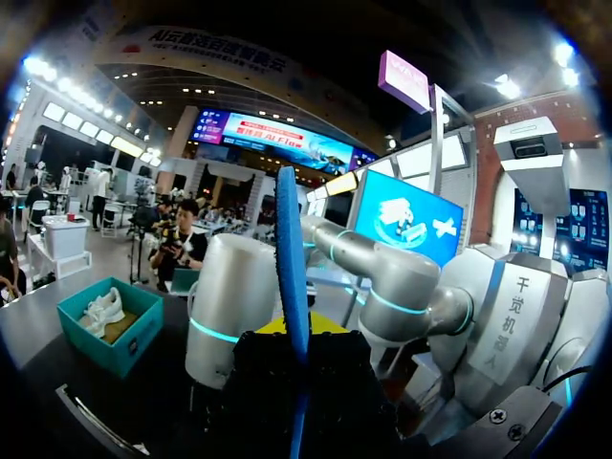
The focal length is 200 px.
The depth at the spot at pixel [433, 104] is one hundred sixty-five centimetres.
Of the spot at pixel [411, 385] and the spot at pixel [333, 160], the more distant from the viewpoint is the spot at pixel [333, 160].
The distance between the lens and the spot at pixel [470, 181] is two hundred centimetres.
Seen from the camera, the spot at pixel [131, 211] lies further off than the spot at pixel [412, 201] by about two hundred twenty-seven centimetres.
The spot at pixel [412, 201] lies at a distance from the spot at pixel [131, 211] of about five hundred eighty centimetres.
Taking depth into account, the spot at pixel [433, 104] and the spot at pixel [148, 187] are seven hundred thirty-five centimetres apart.
